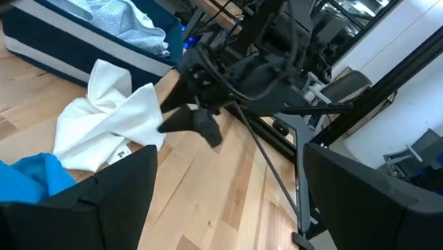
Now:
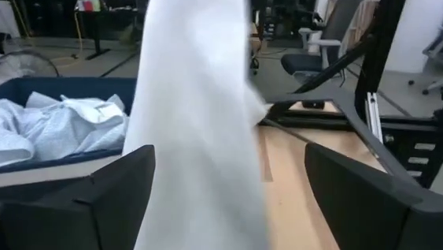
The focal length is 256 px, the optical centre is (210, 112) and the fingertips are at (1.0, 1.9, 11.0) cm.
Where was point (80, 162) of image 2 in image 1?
[122, 46]
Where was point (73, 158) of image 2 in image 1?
[118, 40]
